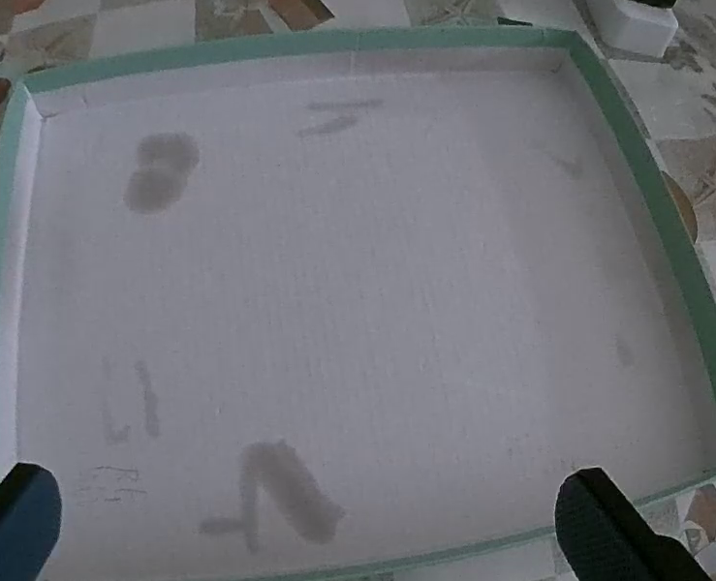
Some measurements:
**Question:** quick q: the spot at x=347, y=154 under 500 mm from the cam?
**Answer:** yes

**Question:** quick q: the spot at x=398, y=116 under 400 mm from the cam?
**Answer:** yes

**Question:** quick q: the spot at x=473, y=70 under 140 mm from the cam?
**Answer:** no

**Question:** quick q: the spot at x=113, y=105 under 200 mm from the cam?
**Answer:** no

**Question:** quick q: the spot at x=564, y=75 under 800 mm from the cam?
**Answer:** yes

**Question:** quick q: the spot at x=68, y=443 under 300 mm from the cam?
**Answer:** yes

